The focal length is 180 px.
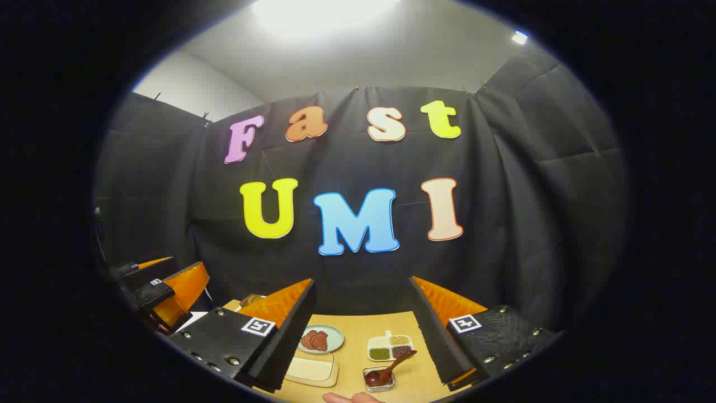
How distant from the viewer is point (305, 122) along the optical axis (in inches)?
30.85

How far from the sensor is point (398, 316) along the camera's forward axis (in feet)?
1.997

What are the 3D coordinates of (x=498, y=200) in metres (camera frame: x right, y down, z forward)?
(0.643, -0.024, 0.648)

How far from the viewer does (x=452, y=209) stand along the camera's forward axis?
2.273 feet

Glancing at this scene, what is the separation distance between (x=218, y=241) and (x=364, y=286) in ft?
2.519

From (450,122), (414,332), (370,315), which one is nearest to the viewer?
(414,332)

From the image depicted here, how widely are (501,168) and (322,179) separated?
0.874m

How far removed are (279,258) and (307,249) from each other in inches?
5.95

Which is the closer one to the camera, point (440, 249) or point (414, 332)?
point (414, 332)

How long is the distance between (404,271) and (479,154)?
2.346 feet

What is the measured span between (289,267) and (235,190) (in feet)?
1.654

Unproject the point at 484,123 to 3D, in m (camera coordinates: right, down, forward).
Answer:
(0.702, -0.517, 0.724)

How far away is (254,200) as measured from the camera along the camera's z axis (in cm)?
73.0

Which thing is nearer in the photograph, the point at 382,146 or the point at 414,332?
the point at 414,332

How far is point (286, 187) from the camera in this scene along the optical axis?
0.740 meters

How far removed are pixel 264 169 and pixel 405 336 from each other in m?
0.993

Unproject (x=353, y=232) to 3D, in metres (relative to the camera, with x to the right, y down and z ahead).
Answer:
(-0.022, 0.125, 0.715)

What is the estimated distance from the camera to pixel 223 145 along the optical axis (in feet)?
2.477

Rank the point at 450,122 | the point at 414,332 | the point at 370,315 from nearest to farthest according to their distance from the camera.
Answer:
the point at 414,332 → the point at 370,315 → the point at 450,122

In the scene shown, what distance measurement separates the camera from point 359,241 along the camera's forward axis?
2.329 feet

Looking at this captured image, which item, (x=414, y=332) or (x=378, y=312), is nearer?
(x=414, y=332)

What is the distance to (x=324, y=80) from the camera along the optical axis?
1.672 meters

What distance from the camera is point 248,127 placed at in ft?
2.598
